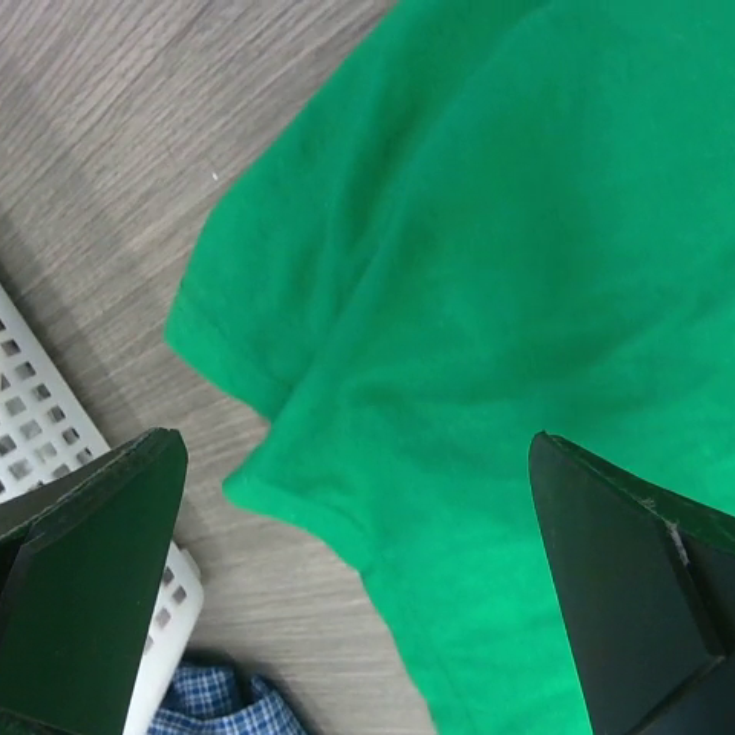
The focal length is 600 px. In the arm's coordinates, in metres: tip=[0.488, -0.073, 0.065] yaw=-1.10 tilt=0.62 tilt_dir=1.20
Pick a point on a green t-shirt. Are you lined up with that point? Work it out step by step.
Green t-shirt: pixel (568, 218)
Where the gripper would land if it went straight down: (422, 373)
Gap right in the image ≈ 0.038 m
Gap up in the image ≈ 0.050 m
Image right, in the arm's axes = (cos(yaw), sin(yaw)) = (cos(-1.10), sin(-1.10)) = (0.454, -0.891)
Image up, in the arm's axes = (-sin(yaw), cos(yaw)) = (0.891, 0.454)
Move = gap right * image right + gap up * image up = 0.038 * (0.454, -0.891) + 0.050 * (0.891, 0.454) = (0.062, -0.011) m
New position = tip + move = (0.488, -0.073) + (0.062, -0.011) = (0.550, -0.084) m
Length of the move = sqrt(0.062^2 + (-0.011)^2) = 0.063 m
Lined up (within 0.02 m)? 0.063 >= 0.02, so no
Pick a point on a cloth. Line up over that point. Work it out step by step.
Cloth: pixel (204, 703)
Where the gripper would land if it went straight down: (422, 373)
Gap right in the image ≈ -0.100 m
Gap up in the image ≈ -0.195 m
Image right, in the arm's axes = (cos(yaw), sin(yaw)) = (cos(-1.10), sin(-1.10)) = (0.454, -0.891)
Image up, in the arm's axes = (-sin(yaw), cos(yaw)) = (0.891, 0.454)
Move = gap right * image right + gap up * image up = -0.100 * (0.454, -0.891) + (-0.195) * (0.891, 0.454) = (-0.219, 0.001) m
New position = tip + move = (0.488, -0.073) + (-0.219, 0.001) = (0.269, -0.072) m
Length of the move = sqrt((-0.219)^2 + 0.001^2) = 0.219 m
Lined up to begin with (within 0.02 m)? 0.219 >= 0.02, so no
